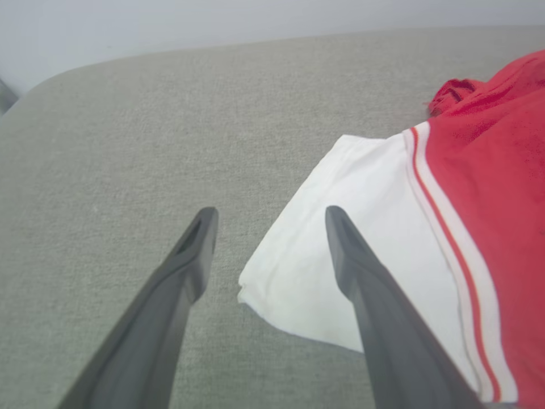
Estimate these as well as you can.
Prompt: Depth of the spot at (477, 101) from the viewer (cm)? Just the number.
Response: 18

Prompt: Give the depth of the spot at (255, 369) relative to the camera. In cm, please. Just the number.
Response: 14

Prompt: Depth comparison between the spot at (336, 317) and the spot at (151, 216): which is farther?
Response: spot at (151, 216)

